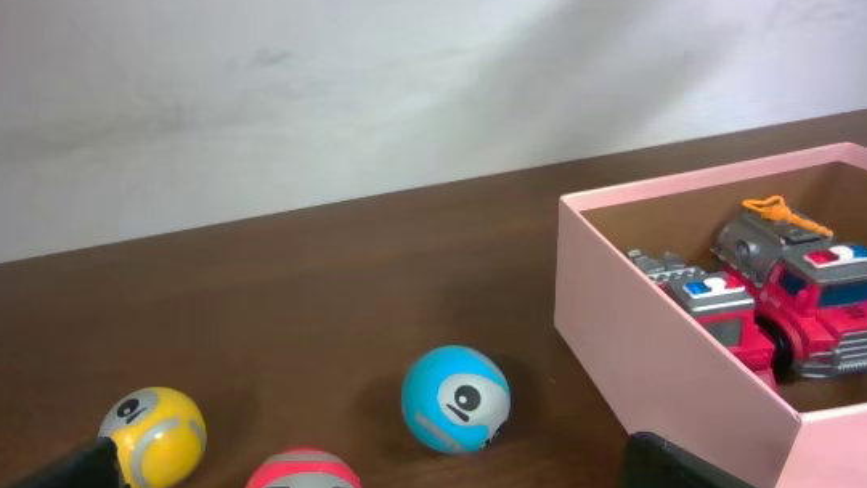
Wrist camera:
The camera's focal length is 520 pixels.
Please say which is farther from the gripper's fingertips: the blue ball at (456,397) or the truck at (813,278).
The truck
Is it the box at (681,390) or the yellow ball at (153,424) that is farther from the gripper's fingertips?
The yellow ball
